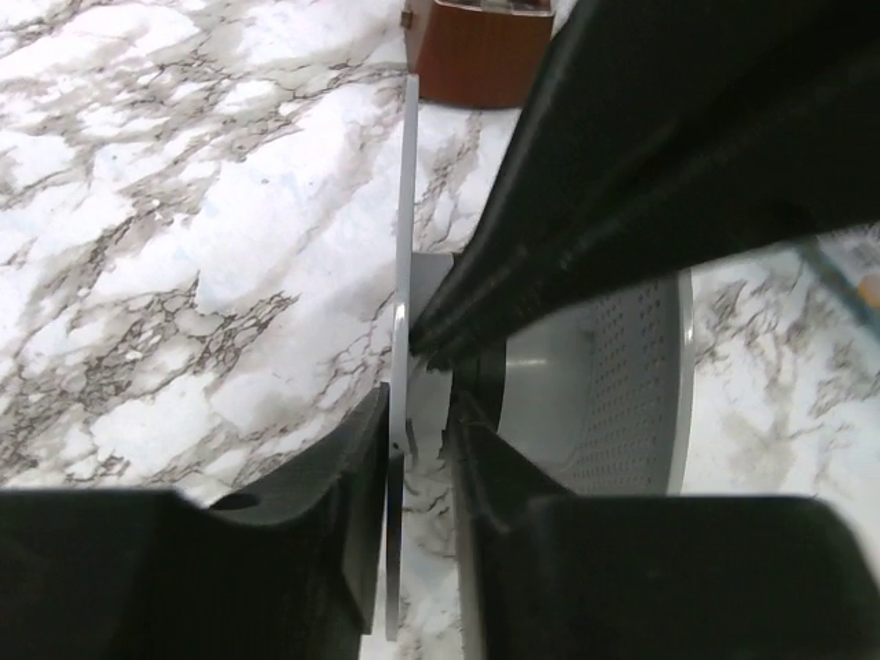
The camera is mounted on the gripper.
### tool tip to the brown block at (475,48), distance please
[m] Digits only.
0.284

